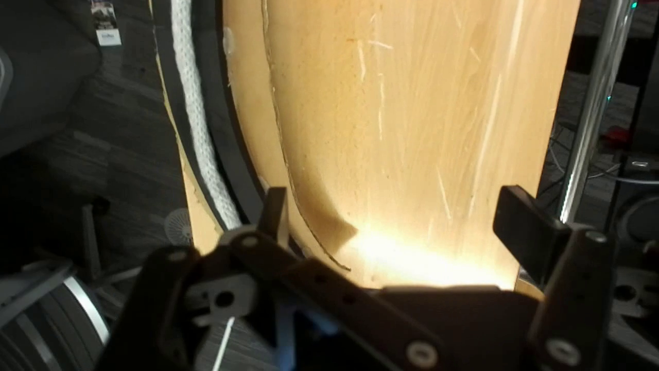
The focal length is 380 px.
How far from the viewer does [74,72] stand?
1238mm

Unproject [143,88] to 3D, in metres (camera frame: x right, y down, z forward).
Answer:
(-0.702, -0.365, 1.414)

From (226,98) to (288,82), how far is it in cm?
9.9

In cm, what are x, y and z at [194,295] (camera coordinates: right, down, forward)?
(-3.7, 2.9, 10.2)

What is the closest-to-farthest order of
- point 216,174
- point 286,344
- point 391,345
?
point 391,345 < point 286,344 < point 216,174

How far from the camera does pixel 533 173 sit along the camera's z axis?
452 mm

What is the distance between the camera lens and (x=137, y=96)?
142.5cm

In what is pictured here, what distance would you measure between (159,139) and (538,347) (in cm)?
156.6

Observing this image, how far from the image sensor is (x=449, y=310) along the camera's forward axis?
0.087 meters

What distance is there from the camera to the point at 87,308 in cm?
142.0

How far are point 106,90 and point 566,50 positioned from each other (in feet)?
5.025

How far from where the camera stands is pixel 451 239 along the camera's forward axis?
0.494 meters

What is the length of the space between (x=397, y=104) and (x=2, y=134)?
1.284m

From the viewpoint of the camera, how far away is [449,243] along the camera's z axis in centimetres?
49.6

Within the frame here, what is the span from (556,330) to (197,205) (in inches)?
19.24

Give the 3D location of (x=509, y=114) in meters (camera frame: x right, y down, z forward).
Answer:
(0.206, -0.083, 0.436)

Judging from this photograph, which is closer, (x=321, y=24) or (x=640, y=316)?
(x=640, y=316)

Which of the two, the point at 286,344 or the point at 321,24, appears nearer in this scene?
the point at 286,344

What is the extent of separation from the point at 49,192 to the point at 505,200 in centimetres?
193.8

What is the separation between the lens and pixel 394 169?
474mm

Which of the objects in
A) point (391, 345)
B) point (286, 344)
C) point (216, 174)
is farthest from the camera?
point (216, 174)

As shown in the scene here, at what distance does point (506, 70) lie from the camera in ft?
1.389
